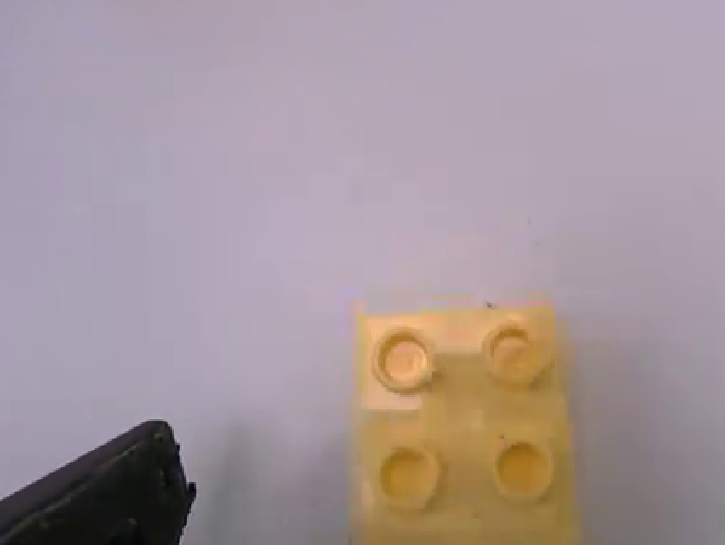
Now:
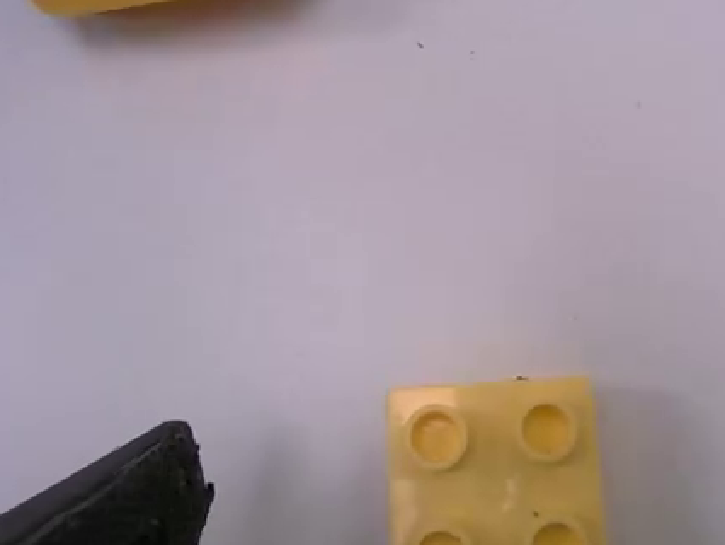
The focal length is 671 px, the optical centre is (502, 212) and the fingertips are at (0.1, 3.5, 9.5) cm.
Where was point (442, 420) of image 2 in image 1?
[410, 342]
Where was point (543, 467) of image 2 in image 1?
[509, 390]
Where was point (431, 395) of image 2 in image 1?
[399, 319]
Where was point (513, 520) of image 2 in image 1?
[479, 441]
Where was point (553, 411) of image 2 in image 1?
[520, 335]
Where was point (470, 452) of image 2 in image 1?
[437, 373]
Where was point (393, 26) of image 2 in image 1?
out of view
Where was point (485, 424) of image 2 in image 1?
[452, 346]
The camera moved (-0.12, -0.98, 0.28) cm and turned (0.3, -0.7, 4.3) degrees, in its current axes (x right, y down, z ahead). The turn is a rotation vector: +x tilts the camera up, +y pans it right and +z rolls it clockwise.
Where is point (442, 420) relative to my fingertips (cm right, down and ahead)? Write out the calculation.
In image 1: (410, 342)
Lens distortion: small
Corrected for the turn = (410, 342) rotated by (-0.3, 0.7, -4.3) degrees = (428, 352)
Disparity in y = 352 − 420 = -68 px
Pixels from centre = 352 − 212 = 140 px
Depth = (focal length × move down − pixels from centre × move ahead) / disparity = (671 × (-0.98) − 140 × 0.28) / (-68) = (-657.58 − 39.2) / (-68) = -696.78 / (-68) = 10.2 cm
Right of the camera = (x − centre x) × depth / focal length = (442 − 502) × 10.2 / 671 = -0.9 cm
Down from the camera = (y − centre y) × depth / focal length = (420 − 212) × 10.2 / 671 = 3.2 cm
Offset = (right, down, depth) − fingertips = (-0.9, 3.2, 10.2) − (0.1, 3.5, 9.5) = (-1.0, -0.3, 0.7) cm
If I closed now, would that point be between the fingertips? maybe
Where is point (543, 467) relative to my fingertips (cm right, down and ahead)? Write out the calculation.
In image 1: (509, 390)
Lens distortion: small
Corrected for the turn = (509, 390) rotated by (-0.3, 0.7, -4.3) degrees = (531, 392)
Disparity in y = 392 − 467 = -75 px
Pixels from centre = 392 − 212 = 180 px
Depth = (focal length × move down − pixels from centre × move ahead) / disparity = (671 × (-0.98) − 180 × 0.28) / (-75) = (-657.58 − 50.4) / (-75) = -707.98 / (-75) = 9.4 cm
Right of the camera = (x − centre x) × depth / focal length = (543 − 502) × 9.4 / 671 = 0.6 cm
Down from the camera = (y − centre y) × depth / focal length = (467 − 212) × 9.4 / 671 = 3.6 cm
Offset = (right, down, depth) − fingertips = (0.6, 3.6, 9.4) − (0.1, 3.5, 9.5) = (0.5, 0.1, -0.1) cm
If I closed now, would that point be between the fingertips? yes
